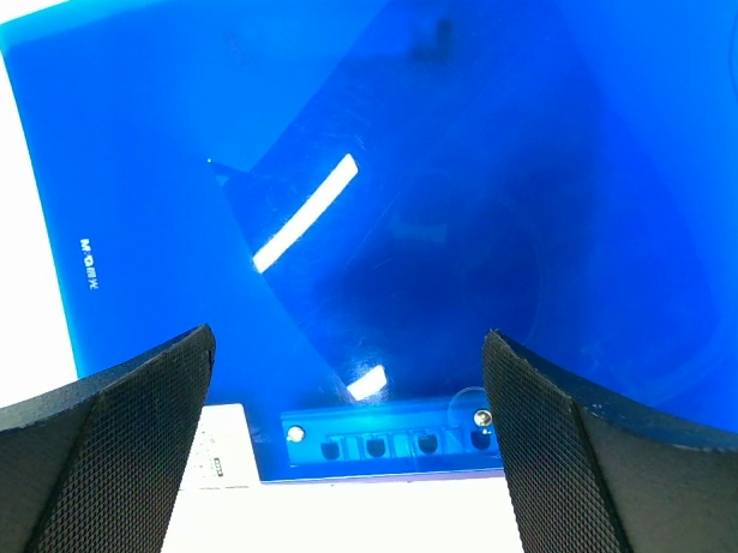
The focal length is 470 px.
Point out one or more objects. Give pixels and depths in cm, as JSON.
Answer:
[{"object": "folder", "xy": [461, 193], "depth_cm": 19.5}]

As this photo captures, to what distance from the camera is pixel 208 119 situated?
0.208 m

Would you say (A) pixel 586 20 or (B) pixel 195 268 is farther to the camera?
(B) pixel 195 268

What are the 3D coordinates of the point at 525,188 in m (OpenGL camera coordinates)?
(0.063, 0.036, -0.191)

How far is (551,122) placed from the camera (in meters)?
0.185

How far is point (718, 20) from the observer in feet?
0.556

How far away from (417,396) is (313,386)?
0.048m

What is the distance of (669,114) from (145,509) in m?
0.213

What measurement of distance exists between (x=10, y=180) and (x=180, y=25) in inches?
4.80

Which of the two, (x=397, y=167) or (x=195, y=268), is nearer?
(x=397, y=167)

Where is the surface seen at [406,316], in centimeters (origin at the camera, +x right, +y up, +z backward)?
(1.6, -1.7, -20.8)

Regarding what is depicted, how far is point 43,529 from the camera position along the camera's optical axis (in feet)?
0.234

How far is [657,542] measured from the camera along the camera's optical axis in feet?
0.210

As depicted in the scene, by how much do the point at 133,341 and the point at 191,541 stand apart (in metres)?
0.121

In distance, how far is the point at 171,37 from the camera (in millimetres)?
205

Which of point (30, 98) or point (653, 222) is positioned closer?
point (653, 222)

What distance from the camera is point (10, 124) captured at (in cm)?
22.9

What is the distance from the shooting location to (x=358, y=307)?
211 millimetres
